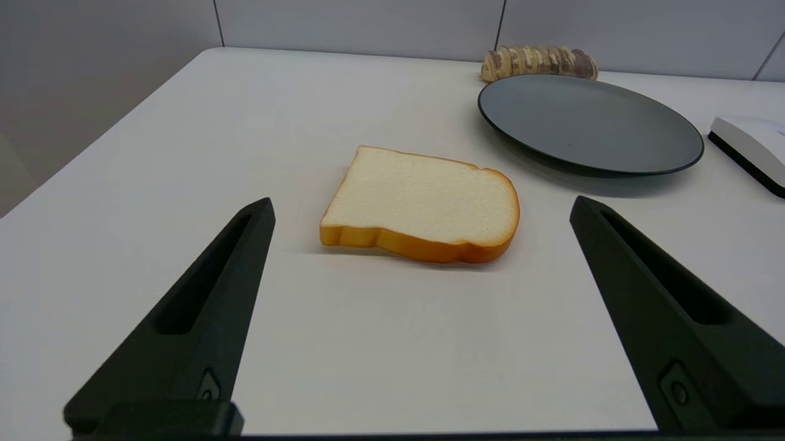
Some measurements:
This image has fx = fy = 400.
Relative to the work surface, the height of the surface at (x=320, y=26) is 36 mm.
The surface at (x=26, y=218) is 0 mm above the work surface.
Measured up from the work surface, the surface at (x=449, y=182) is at 20 mm.
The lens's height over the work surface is 199 mm.
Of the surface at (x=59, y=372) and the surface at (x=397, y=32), the surface at (x=59, y=372) is lower.
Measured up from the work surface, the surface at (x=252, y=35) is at 19 mm.
